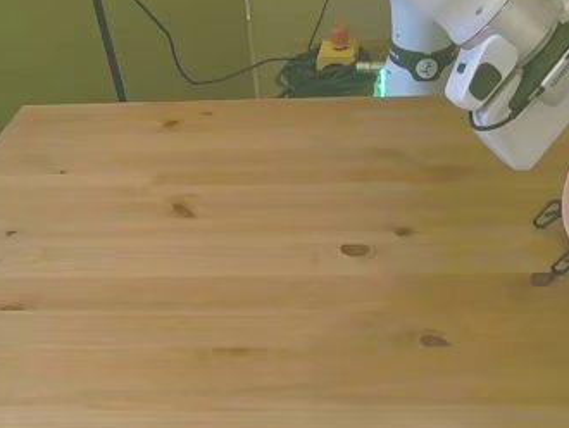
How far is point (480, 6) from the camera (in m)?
0.577
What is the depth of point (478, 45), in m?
0.596
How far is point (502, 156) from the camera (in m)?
0.621
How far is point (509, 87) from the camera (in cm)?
60.3
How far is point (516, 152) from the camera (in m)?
0.623
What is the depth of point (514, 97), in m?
0.615
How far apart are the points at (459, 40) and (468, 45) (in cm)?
0.9
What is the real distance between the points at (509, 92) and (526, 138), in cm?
5.0
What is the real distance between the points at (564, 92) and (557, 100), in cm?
1.0
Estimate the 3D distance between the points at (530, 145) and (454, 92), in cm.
8.4
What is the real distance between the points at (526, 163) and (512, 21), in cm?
13.3
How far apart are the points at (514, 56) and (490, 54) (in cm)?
2.0
